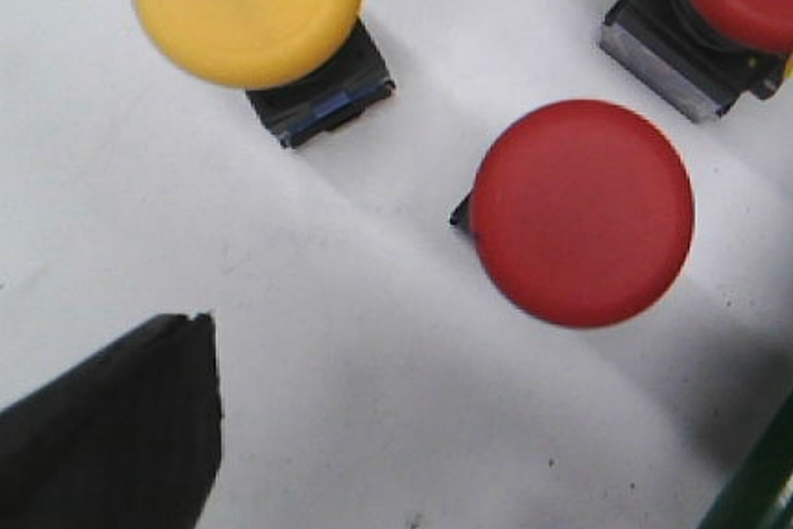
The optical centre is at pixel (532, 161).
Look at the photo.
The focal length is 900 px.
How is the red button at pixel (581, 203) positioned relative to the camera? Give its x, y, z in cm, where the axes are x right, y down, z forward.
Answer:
0.8, 0.7, 15.1
